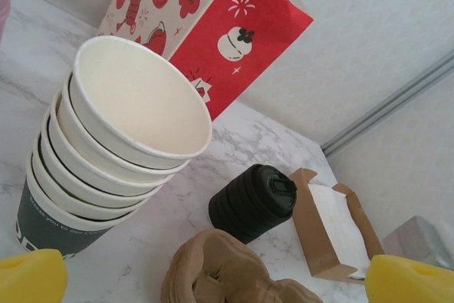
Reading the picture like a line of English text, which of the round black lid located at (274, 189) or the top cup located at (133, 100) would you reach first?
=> the top cup
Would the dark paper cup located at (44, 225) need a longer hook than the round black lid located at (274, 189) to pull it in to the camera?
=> no
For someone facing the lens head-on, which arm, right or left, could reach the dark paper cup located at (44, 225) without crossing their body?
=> right
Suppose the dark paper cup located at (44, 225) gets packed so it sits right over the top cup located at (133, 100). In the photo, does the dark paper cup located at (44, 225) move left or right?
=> right
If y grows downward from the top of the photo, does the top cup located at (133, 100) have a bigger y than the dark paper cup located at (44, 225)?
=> no
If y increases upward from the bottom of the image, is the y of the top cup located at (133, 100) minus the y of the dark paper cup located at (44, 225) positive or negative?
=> positive
